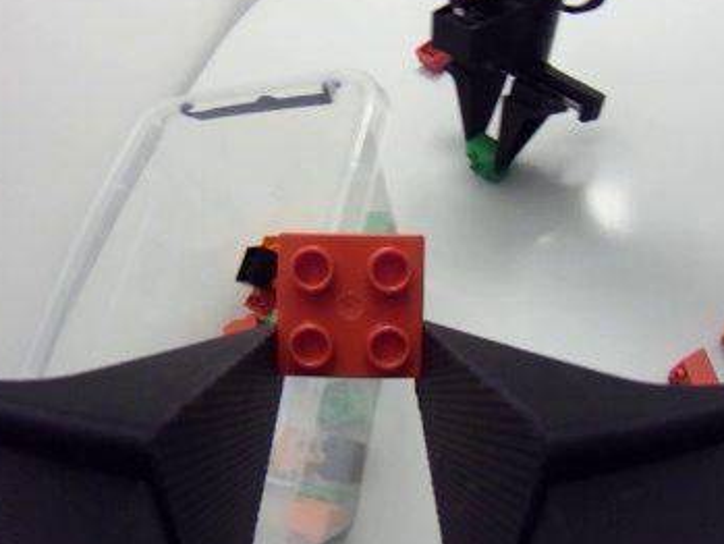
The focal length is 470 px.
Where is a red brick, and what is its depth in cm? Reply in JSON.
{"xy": [351, 304], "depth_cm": 10.0}
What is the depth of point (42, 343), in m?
0.235
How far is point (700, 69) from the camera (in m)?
0.373
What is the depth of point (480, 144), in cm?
38.4
